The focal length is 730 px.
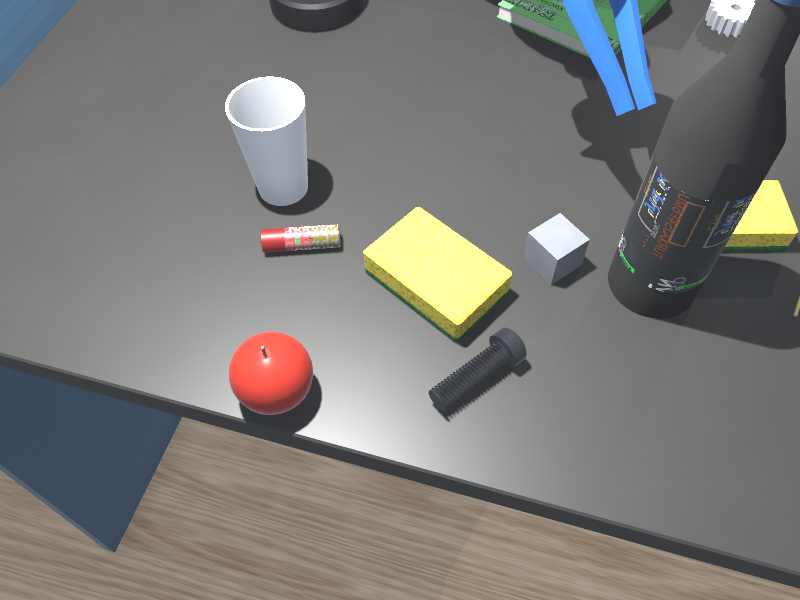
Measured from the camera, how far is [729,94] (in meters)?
0.448

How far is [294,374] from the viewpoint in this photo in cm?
54.1

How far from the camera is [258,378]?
1.751 feet

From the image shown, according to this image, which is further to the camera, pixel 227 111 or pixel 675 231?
pixel 227 111

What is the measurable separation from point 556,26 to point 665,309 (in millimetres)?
379

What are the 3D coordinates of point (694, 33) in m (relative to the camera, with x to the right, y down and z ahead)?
(0.337, -0.305, 0.833)

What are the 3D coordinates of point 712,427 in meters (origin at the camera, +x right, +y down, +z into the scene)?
(0.243, 0.099, 0.566)

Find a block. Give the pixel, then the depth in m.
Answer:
(555, 248), 0.618 m

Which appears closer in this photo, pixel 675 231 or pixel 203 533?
pixel 675 231

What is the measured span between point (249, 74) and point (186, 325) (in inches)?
12.84

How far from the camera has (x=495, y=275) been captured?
0.611 metres

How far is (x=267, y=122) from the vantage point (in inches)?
26.58

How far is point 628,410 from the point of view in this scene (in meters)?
0.575

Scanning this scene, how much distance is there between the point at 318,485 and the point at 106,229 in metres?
0.810

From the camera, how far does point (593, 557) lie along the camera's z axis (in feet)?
4.231

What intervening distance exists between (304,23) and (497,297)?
0.426 m

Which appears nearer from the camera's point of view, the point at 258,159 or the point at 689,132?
the point at 689,132

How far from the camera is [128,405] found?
123.3 cm

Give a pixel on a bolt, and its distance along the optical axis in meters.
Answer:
[480, 367], 0.572 meters
